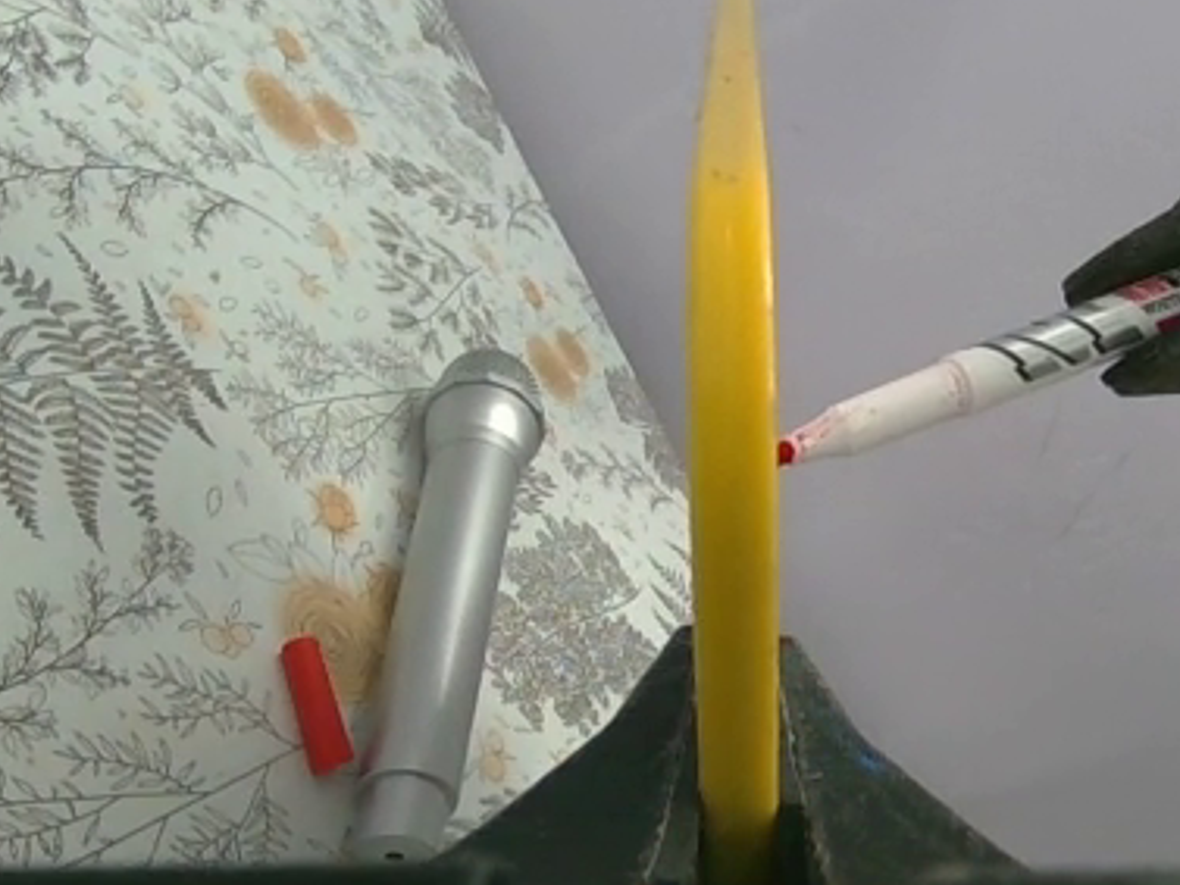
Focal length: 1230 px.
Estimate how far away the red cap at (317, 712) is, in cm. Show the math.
Actual size ≈ 4.1 cm
Endpoints: (299, 640), (333, 771)
Size in the image = √((333 - 299)² + (771 - 640)²) = 135 px
Depth = focal length × actual size / size in the image = 1230 × 4.1 / 135 = 37.4 cm
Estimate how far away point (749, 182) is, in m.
0.093
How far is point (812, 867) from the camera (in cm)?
7.8
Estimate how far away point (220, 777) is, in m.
0.330
